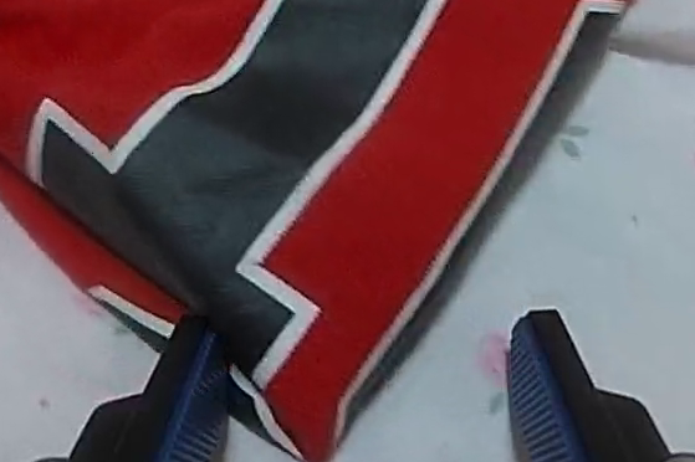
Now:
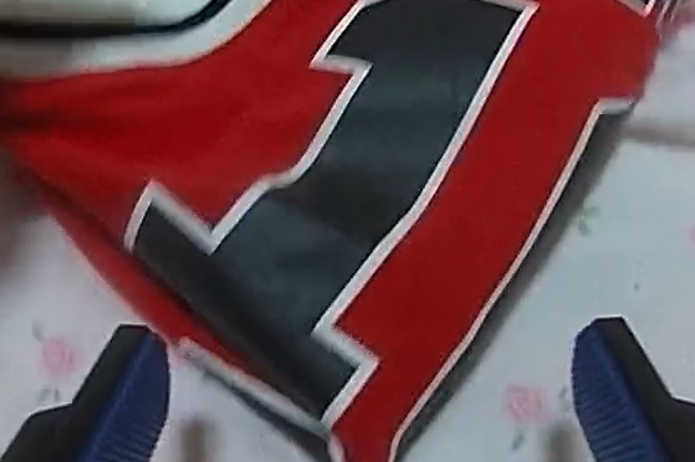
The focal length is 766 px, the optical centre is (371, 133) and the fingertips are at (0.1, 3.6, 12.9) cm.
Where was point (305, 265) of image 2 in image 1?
[227, 189]
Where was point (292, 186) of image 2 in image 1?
[214, 94]
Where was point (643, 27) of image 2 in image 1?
out of view
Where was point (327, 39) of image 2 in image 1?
out of view
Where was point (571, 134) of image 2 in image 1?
[551, 35]
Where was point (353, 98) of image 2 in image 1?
out of view
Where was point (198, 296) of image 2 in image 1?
[110, 228]
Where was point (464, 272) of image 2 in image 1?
[423, 197]
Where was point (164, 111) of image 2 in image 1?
[74, 13]
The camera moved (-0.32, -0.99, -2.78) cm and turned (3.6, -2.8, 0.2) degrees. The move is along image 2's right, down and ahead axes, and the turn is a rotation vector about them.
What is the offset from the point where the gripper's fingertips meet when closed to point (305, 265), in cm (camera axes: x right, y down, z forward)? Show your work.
In image 1: (227, 189)
Lens distortion: small
Corrected for the turn = (227, 189) rotated by (-3.6, 2.8, -0.2) degrees = (265, 237)
Disparity in x = 265 - 305 = -40 px
Pixels from centre = 265 - 371 = -106 px
Depth = (focal length · move right - pixels from centre · move ahead) / disparity = (766 · (-0.32) - (-106) · (-2.78)) / (-40) = (-245.12 - 294.68) / (-40) = -539.8 / (-40) = 13.5 cm
Right of the camera = (x - centre x) · depth / focal length = (305 - 371) · 13.5 / 766 = -1.2 cm
Down from the camera = (y - centre y) · depth / focal length = (265 - 133) · 13.5 / 766 = 2.3 cm
From the fingertips = (right, down, depth) - fingertips = (-1.2, 2.3, 13.5) - (0.1, 3.6, 12.9) = (-1.3, -1.3, 0.6) cm
Would the fingertips close on that exact spot? maybe
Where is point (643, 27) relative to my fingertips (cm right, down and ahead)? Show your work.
In image 1: out of view, so can't triangulate
Depth ≈ 18.3 cm
Right of the camera ≈ 6.9 cm
Down from the camera ≈ -2.7 cm
From the fingertips = (right, down, depth) - fingertips = (6.9, -2.7, 18.3) - (0.1, 3.6, 12.9) = (6.8, -6.3, 5.4) cm
Would the fingertips close on that exact spot? no
